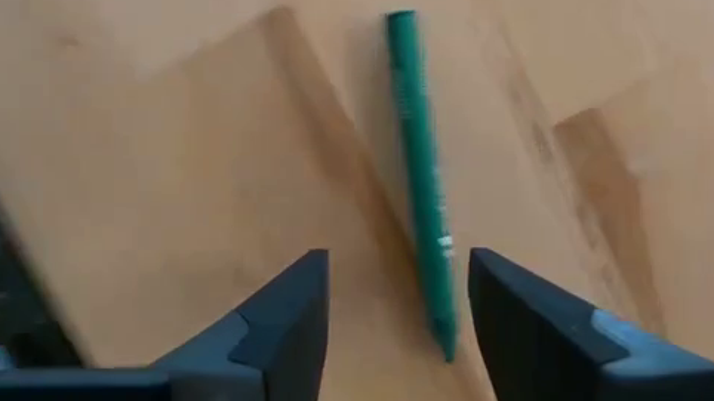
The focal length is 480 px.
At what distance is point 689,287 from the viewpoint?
0.122 metres

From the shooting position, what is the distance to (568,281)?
12.3cm

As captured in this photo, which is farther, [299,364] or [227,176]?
[227,176]

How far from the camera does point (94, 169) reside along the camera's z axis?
125 millimetres

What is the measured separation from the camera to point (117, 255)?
129 millimetres

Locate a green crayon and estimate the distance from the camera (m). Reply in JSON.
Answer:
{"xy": [418, 178], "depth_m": 0.116}

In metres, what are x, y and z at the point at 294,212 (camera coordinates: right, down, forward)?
(-0.016, 0.003, 0.124)

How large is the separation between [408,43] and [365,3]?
0.049 feet

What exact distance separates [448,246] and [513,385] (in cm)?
4.3

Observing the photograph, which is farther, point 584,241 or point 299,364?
point 584,241

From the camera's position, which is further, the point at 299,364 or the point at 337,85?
the point at 337,85

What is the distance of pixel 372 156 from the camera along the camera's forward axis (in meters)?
0.120

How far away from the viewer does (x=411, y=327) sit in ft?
0.419

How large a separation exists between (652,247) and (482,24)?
0.231 ft

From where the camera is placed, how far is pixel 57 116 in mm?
123

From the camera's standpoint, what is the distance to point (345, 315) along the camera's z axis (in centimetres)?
12.8

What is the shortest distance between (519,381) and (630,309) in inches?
2.39

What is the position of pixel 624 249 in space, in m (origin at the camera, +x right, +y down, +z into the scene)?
(0.068, 0.012, 0.121)
